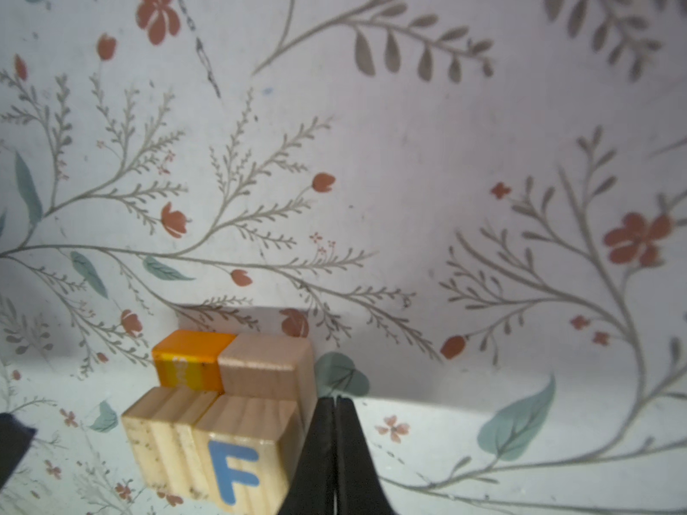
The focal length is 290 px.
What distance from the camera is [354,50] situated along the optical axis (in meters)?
0.074

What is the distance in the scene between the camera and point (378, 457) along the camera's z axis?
11.0cm

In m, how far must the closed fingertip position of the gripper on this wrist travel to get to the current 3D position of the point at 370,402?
0.016

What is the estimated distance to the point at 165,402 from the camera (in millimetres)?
97

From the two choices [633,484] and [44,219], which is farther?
[44,219]

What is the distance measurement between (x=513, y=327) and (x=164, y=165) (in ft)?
0.399

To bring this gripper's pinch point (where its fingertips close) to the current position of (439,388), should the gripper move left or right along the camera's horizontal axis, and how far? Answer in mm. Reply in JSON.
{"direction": "right", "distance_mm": 35}

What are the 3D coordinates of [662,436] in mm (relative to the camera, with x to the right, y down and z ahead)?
(88, 47, 83)

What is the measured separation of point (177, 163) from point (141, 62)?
0.030 meters

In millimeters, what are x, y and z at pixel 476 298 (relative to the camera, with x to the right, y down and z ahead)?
(38, 11, 85)

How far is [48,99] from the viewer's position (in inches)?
4.00

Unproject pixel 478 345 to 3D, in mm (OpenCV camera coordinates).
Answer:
(41, 25, 88)

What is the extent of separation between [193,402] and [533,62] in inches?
5.20

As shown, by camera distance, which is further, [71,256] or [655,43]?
[71,256]

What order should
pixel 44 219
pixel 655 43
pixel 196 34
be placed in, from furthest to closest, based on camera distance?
pixel 44 219, pixel 196 34, pixel 655 43

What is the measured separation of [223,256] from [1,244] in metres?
0.121

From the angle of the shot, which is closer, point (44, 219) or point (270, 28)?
point (270, 28)

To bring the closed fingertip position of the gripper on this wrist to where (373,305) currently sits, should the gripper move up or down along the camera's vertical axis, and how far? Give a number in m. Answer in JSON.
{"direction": "up", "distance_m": 0.034}

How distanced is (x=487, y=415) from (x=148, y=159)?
0.139 metres

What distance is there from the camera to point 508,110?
7.0 centimetres

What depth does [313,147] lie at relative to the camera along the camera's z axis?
84 millimetres

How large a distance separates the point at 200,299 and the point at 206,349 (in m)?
0.019

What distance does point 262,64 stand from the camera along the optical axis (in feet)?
0.265

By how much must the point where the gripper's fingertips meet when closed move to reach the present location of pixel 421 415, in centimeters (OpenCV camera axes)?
(3.0, 0.2, 0.5)

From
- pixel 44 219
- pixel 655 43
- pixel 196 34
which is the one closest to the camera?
pixel 655 43

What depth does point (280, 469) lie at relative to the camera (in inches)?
3.23

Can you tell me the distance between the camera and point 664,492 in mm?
87
